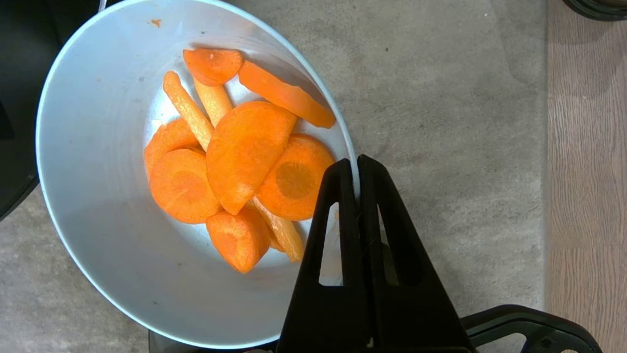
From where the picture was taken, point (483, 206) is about 0.71 metres away.
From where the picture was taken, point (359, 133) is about 0.70 metres away.
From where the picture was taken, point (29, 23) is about 0.31 metres away.
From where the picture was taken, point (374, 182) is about 0.12 metres away.
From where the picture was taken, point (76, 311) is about 0.95 metres away.
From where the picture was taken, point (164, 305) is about 0.15 metres away.
